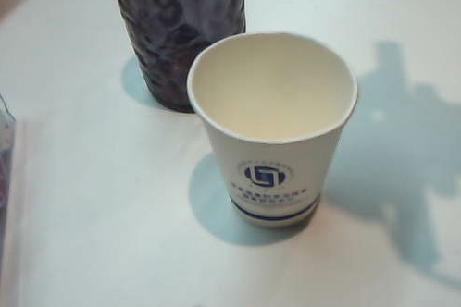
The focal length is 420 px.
Taking the dark translucent cup located at (175, 13) as the reference point, is the paper cup located at (274, 96) to the right or to the left in the picture?
right
I need to know whether the paper cup located at (274, 96) is narrow enough for fingers that open to 5.1cm. Is it? Answer yes or no.
no
To place the dark translucent cup located at (175, 13) at the paper cup located at (274, 96), would a person move it down or up in the picture?
down
